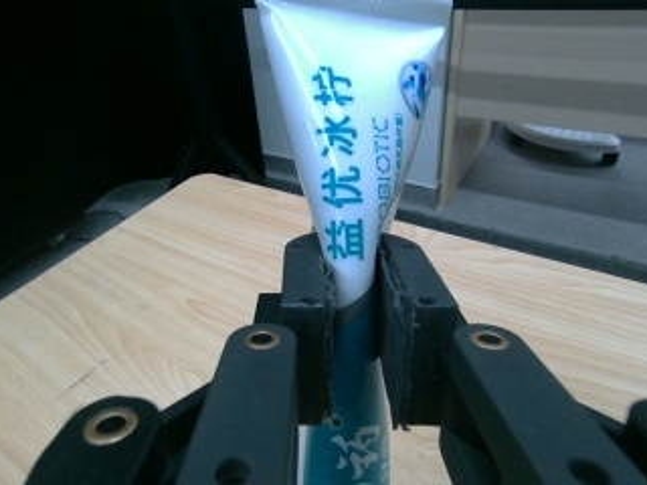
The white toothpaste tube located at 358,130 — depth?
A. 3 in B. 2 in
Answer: A
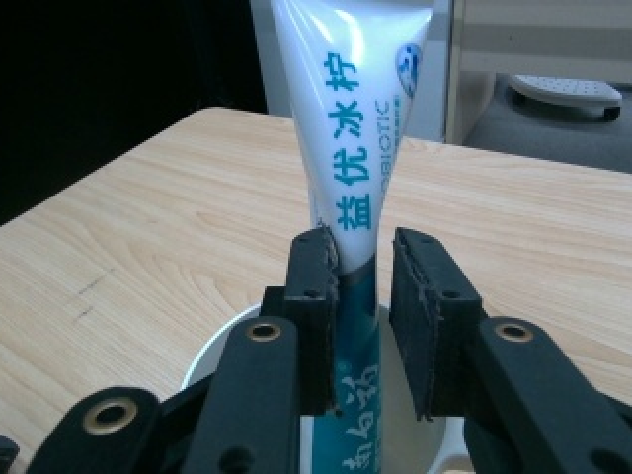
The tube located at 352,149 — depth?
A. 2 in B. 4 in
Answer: B
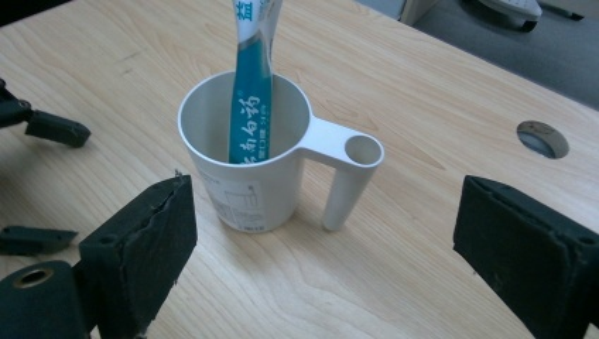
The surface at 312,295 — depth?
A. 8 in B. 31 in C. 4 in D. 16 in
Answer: A
